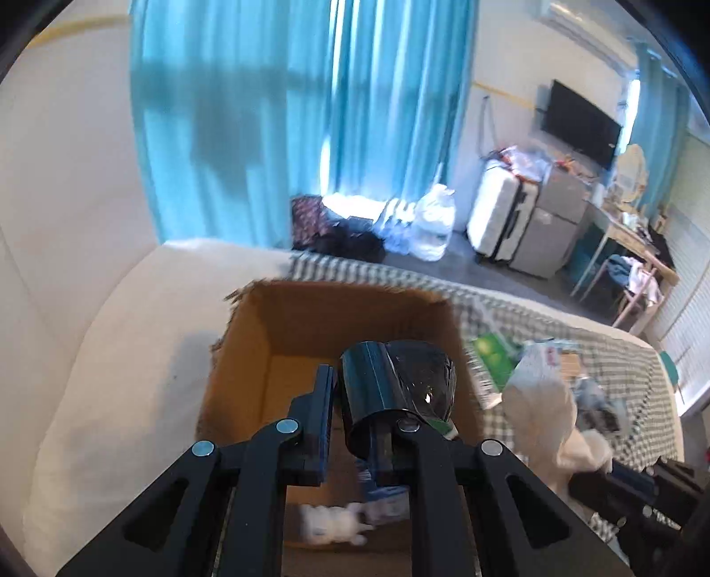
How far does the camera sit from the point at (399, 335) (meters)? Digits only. 0.324
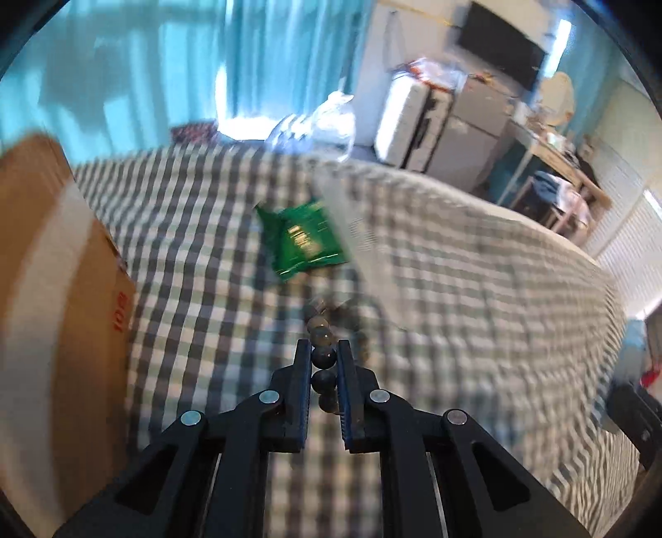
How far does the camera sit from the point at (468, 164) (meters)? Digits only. 1.292
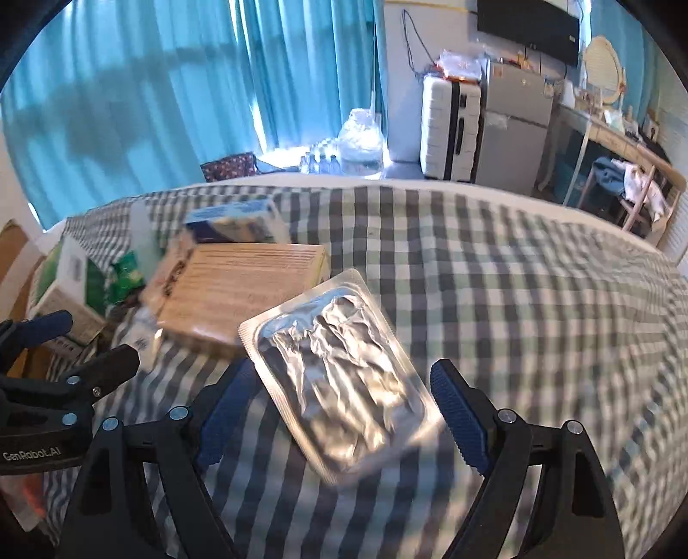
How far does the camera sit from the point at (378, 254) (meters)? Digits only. 0.168
